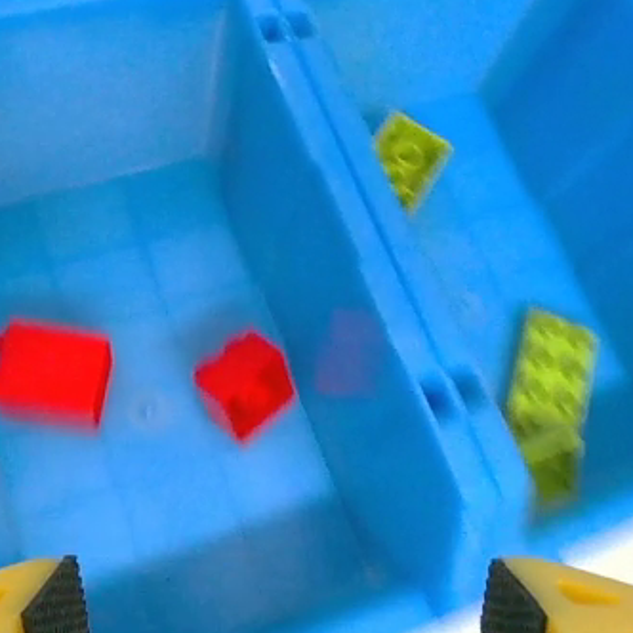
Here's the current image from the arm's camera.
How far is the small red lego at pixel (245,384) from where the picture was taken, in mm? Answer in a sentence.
The depth of the small red lego at pixel (245,384) is 290 mm.
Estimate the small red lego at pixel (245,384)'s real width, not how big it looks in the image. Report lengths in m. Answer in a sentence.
The small red lego at pixel (245,384) is approximately 0.036 m in width.
